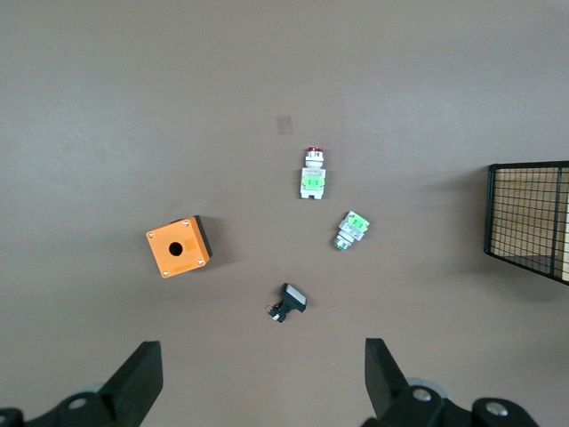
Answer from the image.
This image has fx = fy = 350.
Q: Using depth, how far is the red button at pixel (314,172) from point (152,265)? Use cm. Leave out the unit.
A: 32.2
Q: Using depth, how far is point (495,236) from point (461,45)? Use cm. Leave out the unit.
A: 32.2
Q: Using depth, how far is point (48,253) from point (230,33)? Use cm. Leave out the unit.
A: 48.4
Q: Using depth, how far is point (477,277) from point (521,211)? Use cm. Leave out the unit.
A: 15.1
